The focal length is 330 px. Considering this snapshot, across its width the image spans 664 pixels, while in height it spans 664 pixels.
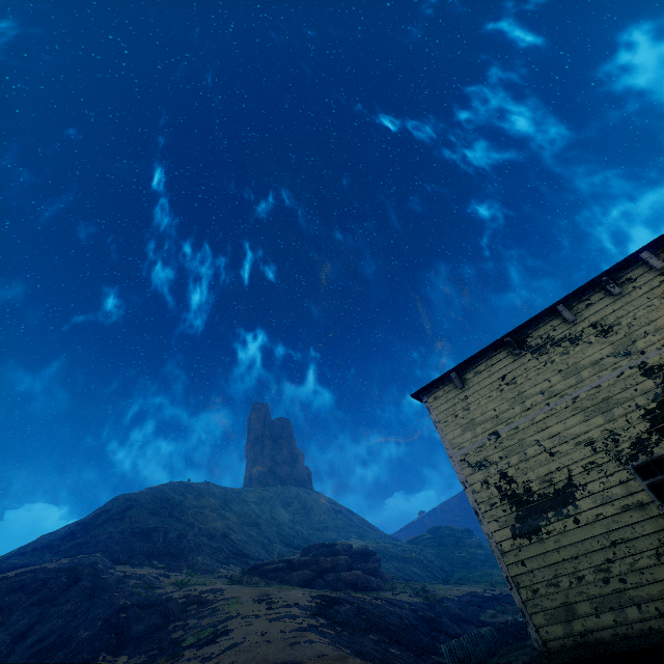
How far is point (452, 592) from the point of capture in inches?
1129

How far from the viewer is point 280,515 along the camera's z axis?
59906 mm

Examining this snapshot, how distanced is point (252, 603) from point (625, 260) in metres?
22.4

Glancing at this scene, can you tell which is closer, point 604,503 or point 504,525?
point 604,503

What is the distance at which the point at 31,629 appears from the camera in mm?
19188

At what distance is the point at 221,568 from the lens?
29.8m

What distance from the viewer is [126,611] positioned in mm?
18906

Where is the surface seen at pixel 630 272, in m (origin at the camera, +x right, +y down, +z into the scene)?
(7.15, -1.43, 7.96)

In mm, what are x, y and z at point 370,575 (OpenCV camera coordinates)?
(3730, 23324, 31828)

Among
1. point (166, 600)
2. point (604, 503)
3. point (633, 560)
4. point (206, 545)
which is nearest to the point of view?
point (633, 560)

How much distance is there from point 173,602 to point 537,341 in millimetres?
24159

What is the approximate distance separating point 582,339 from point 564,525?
13.8ft

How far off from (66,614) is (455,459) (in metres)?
25.8

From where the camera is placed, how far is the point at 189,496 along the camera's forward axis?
4447 cm

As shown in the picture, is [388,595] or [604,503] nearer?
[604,503]

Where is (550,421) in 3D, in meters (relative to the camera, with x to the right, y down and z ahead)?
(5.18, 2.13, 7.88)

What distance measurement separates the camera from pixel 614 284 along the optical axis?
7973 mm

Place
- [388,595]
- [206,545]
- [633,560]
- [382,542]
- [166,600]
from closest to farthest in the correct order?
[633,560], [166,600], [388,595], [206,545], [382,542]

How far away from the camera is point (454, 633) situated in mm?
21078

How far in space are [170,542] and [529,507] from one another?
37.4 m

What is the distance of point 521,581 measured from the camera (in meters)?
7.11

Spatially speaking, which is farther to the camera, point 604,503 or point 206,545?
point 206,545

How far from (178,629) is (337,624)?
8128 millimetres
